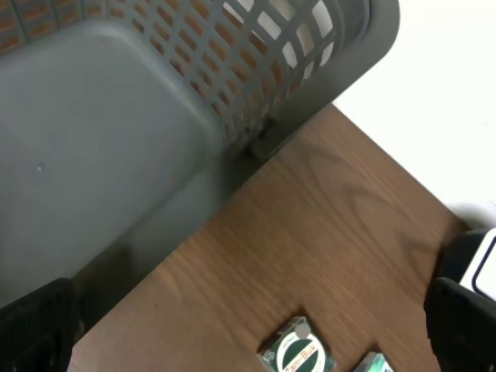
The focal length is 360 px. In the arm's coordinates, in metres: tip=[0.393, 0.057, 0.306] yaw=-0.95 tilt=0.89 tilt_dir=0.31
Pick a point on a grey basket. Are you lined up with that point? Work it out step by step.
Grey basket: pixel (80, 140)
Spot straight below the gripper: (138, 311)
Error right in the image ≈ -0.080 m
Error up in the image ≈ 0.162 m
Image right, in the arm's axes = (cos(yaw), sin(yaw)) = (cos(-0.95), sin(-0.95)) = (0.582, -0.813)
Image up, in the arm's axes = (-sin(yaw), cos(yaw)) = (0.813, 0.582)
Move = error right × image right + error up × image up = -0.080 × (0.582, -0.813) + 0.162 × (0.813, 0.582) = (0.085, 0.159) m
Target = tip + move = (0.393, 0.057) + (0.085, 0.159) = (0.478, 0.216) m
Length of the move = √(0.085² + 0.159²) = 0.180 m
Lined up (within 0.02 m)? 0.180 ≥ 0.02, so no
